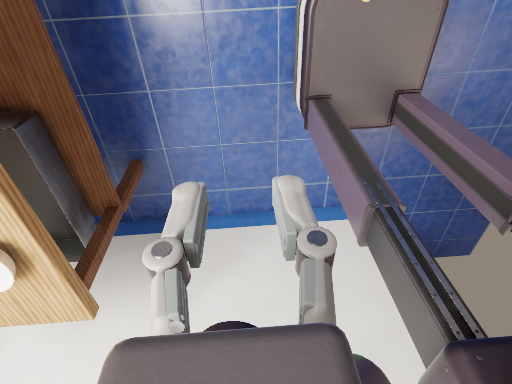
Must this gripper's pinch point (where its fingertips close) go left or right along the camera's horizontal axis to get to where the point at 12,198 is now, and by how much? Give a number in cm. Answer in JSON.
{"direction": "left", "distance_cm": 54.1}

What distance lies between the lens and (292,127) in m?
1.499

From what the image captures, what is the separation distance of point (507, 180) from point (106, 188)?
51.37 inches

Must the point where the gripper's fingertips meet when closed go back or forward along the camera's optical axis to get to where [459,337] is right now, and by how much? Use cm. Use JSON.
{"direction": "forward", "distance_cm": 28.6}

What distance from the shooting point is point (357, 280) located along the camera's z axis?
4.696 feet

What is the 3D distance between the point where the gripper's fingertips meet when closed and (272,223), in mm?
1653

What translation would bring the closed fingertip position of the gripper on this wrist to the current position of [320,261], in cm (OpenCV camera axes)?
(2.6, 1.4, -3.2)

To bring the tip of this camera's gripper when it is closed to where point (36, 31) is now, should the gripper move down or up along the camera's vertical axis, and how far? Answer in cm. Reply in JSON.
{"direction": "up", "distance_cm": 46.9}

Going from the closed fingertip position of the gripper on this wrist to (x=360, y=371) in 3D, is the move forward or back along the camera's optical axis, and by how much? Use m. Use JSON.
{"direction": "back", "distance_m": 0.067}

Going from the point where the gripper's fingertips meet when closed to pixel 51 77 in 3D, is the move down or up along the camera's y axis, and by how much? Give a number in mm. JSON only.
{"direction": "up", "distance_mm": 368}

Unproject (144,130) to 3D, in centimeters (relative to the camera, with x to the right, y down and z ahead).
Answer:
(-55.9, -30.8, 146.0)

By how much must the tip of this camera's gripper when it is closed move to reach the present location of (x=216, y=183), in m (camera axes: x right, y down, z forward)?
(-0.222, -0.056, 1.569)

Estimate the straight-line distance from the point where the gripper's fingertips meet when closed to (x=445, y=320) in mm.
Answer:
457

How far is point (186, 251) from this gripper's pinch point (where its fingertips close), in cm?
3.0

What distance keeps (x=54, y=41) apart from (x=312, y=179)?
138.1 centimetres

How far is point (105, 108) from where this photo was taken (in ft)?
4.528

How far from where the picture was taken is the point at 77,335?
127.2 cm

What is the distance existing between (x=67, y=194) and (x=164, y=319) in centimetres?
123.6

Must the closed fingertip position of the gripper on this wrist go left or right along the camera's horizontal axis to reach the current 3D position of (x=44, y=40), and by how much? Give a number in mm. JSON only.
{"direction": "left", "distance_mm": 614}

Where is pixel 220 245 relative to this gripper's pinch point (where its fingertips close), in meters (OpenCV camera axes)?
(-0.194, 0.295, 1.526)
